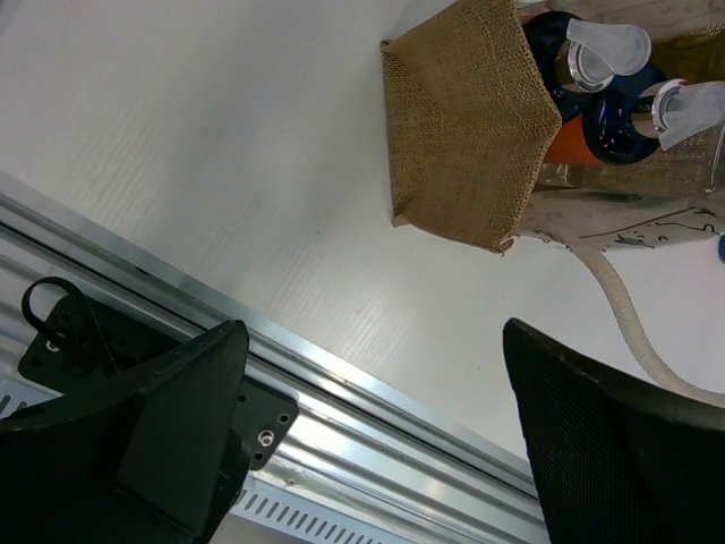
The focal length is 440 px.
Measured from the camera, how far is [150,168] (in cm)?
30.9

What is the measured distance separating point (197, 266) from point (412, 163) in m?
0.180

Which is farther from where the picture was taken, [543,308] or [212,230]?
[543,308]

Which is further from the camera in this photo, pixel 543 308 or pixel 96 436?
pixel 543 308

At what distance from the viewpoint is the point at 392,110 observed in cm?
33.3

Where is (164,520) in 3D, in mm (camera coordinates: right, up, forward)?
(-44, -53, 94)

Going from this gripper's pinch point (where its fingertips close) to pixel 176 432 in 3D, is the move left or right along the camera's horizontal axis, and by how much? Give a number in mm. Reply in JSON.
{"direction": "left", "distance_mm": 44}

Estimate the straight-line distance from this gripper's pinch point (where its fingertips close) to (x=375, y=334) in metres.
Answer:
0.238

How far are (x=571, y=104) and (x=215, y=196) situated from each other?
24.0 cm

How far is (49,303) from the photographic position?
308mm

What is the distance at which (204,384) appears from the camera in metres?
0.115

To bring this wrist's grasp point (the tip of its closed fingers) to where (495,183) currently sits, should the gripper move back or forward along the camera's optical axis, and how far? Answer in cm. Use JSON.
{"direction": "forward", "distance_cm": 9.0}

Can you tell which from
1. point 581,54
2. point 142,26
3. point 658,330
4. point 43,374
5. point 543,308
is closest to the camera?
point 581,54

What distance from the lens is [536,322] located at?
0.424 meters

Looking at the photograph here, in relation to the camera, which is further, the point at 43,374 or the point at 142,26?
the point at 43,374

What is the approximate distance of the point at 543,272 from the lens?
41.3 cm

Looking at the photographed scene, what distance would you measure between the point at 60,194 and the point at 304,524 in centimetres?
34.2

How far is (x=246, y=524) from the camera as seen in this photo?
398mm

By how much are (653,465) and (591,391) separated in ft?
0.067

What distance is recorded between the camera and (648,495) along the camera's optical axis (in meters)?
0.069

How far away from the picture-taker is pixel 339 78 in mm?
326

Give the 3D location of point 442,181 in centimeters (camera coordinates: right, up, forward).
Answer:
(5.0, 6.1, 29.6)

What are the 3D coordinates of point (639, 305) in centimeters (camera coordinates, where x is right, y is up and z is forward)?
(27.8, -3.3, 45.0)

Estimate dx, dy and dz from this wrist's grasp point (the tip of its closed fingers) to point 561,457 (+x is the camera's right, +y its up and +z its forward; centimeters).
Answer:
(4.4, -2.4, -4.7)

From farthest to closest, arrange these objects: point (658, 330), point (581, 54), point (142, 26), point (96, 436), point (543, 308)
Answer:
point (658, 330)
point (543, 308)
point (142, 26)
point (581, 54)
point (96, 436)

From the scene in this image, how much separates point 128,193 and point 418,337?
257 mm

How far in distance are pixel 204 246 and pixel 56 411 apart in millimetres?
271
